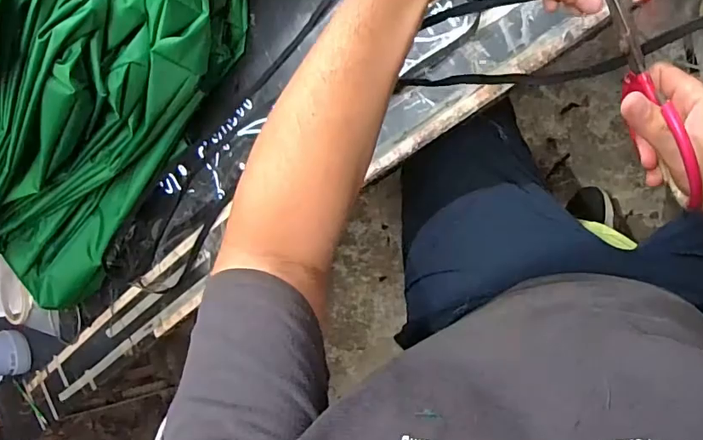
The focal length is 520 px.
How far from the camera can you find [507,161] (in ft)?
1.915

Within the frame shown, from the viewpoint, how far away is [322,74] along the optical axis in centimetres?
33.6

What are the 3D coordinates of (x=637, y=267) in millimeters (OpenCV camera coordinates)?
(297, 58, 494)

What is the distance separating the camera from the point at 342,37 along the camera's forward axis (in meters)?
0.327

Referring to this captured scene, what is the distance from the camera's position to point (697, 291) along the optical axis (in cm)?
44.4

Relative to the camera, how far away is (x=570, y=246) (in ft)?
1.756

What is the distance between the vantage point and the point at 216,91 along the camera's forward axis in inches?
25.10

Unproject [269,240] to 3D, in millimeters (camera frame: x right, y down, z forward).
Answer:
(-57, 14, 356)

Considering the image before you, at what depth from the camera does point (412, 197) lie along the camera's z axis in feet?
2.018

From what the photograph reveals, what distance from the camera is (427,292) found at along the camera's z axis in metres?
0.580

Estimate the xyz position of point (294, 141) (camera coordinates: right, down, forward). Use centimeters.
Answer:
(-3.8, -5.0, 34.4)

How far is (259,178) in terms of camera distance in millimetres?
356
